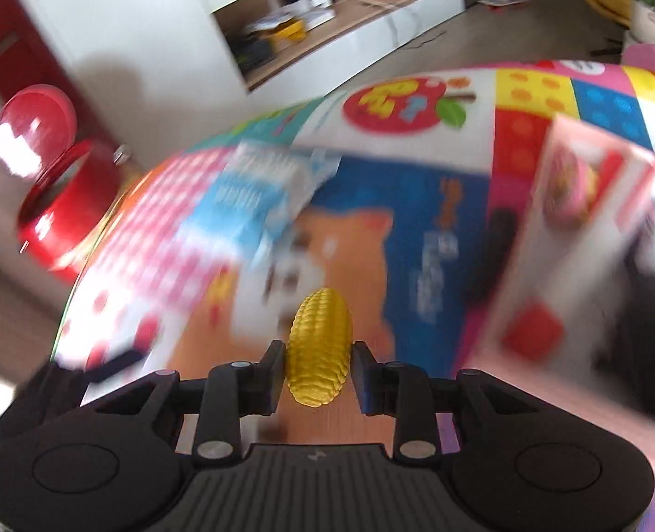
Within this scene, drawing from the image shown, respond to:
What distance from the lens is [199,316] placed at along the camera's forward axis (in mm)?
258

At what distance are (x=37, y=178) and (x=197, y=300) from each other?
60.2 centimetres

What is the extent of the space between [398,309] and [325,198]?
11.9cm

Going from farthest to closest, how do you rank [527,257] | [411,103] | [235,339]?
[411,103] > [235,339] > [527,257]

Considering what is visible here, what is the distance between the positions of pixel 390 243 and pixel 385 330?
0.225ft

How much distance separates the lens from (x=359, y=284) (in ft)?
0.787

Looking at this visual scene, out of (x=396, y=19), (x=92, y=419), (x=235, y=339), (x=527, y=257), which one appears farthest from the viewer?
(x=396, y=19)

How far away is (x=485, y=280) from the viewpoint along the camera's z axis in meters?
0.217

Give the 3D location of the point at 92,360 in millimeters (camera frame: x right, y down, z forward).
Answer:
(-221, 90, 260)

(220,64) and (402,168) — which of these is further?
(220,64)

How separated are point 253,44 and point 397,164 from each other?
1.088 m

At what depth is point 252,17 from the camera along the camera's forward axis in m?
1.138

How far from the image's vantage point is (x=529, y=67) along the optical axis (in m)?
0.315

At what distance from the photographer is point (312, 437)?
19.1 cm

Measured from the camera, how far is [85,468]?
0.136ft

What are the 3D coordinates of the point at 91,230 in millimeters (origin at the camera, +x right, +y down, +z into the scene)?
(-394, -59, 475)

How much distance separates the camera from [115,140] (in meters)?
0.810

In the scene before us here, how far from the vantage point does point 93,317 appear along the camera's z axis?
0.288 m

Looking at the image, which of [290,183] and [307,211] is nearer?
[290,183]

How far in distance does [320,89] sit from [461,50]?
753 mm

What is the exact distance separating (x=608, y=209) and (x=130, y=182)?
0.655 meters

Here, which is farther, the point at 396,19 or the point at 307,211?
the point at 396,19

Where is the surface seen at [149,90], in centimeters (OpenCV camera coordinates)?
(-51.3, -51.1, 80.4)
